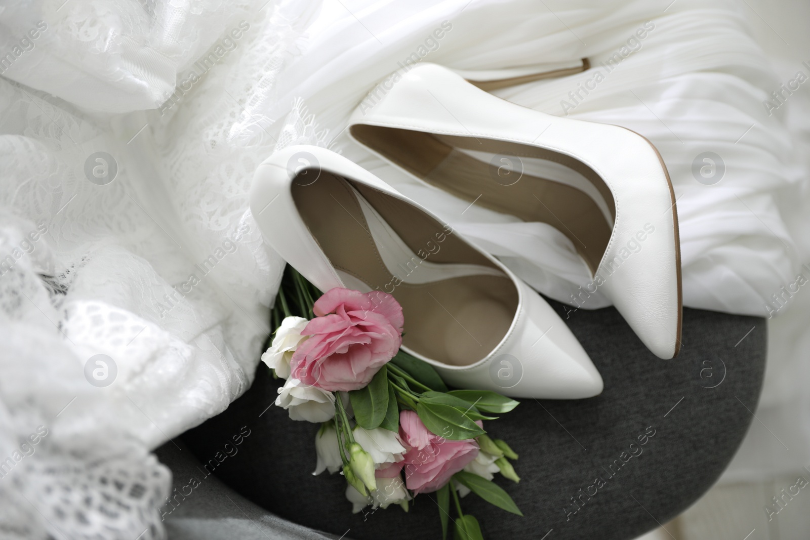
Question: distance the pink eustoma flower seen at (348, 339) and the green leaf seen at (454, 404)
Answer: 7.5 cm

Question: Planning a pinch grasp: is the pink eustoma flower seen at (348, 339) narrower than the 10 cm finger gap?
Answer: Yes

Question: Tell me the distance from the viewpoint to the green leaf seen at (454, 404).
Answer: 30.6 cm

